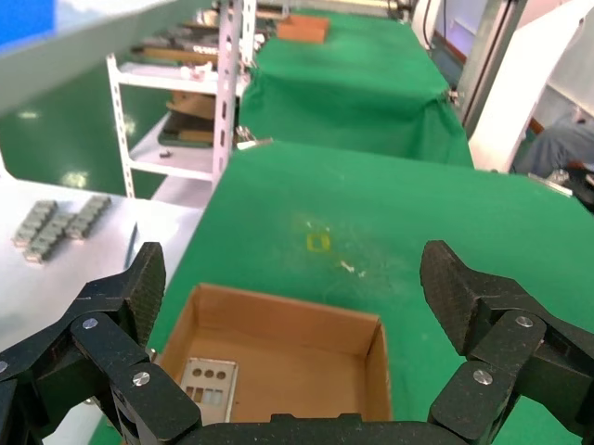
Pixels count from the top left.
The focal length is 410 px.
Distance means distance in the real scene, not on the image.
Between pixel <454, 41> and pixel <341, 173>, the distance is 461.2 centimetres.
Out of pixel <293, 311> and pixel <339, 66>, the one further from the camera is pixel <339, 66>.
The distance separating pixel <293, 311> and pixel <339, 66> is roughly 104.4 centimetres.
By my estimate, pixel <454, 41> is 456.7 centimetres from the camera.
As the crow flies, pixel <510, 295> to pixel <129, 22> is 26.9 centimetres.
